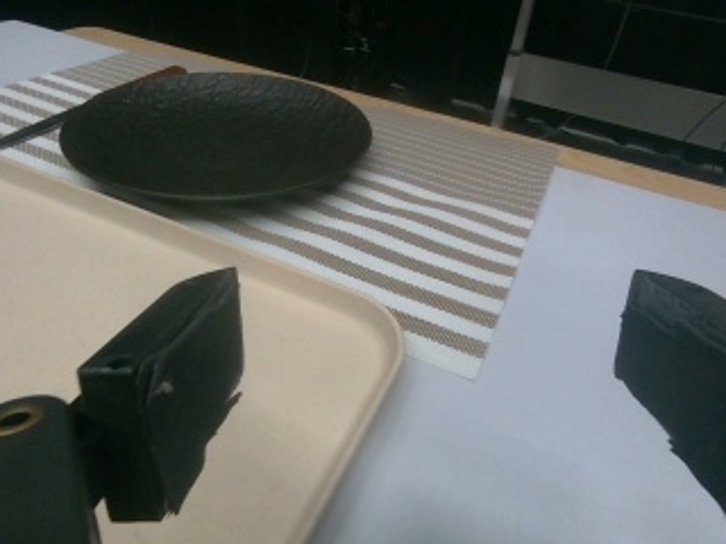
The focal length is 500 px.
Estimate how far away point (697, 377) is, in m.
0.074
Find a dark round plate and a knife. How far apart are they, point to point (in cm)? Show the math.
Dark round plate: at (191, 137), depth ~ 36.0 cm
Knife: at (41, 128), depth ~ 36.2 cm
Gap across the image ~ 11.3 cm
Depth gap = 36.2 - 36.0 = 0.2 cm
Total distance = sqrt(gap across the image**2 + depth gap**2) = sqrt(11.3**2 + 0.2**2) = 11.3 cm
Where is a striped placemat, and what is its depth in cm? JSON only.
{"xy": [416, 232], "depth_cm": 30.6}
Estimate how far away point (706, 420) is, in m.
0.073
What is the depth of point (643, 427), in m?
0.210
